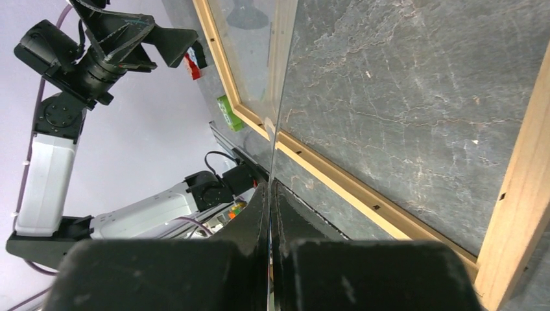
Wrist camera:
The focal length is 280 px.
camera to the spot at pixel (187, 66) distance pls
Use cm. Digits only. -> 65.3
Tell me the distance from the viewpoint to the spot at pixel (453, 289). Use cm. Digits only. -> 3.0
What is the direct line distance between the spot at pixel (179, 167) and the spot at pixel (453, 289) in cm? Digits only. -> 93.2
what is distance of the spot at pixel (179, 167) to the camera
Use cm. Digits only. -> 90.4
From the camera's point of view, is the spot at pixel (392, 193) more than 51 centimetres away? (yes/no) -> no
